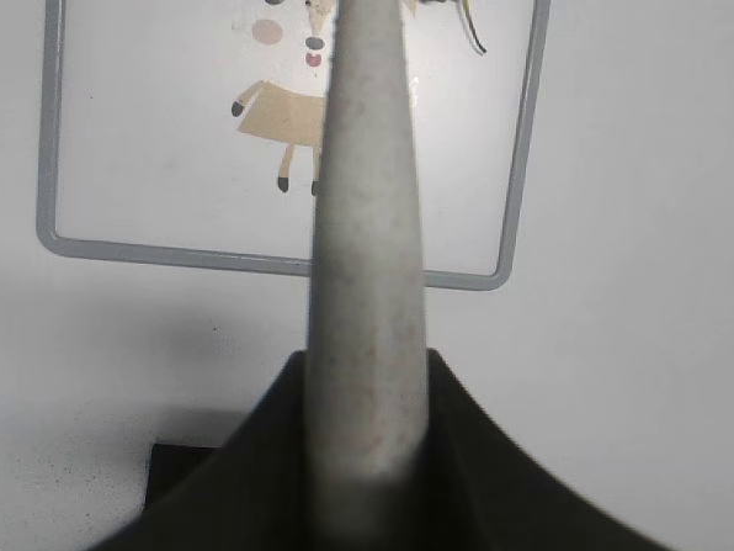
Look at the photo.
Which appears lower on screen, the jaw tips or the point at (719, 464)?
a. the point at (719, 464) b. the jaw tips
a. the point at (719, 464)
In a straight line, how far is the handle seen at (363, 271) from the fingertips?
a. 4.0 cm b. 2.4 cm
a. 4.0 cm
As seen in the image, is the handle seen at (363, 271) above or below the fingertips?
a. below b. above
b. above
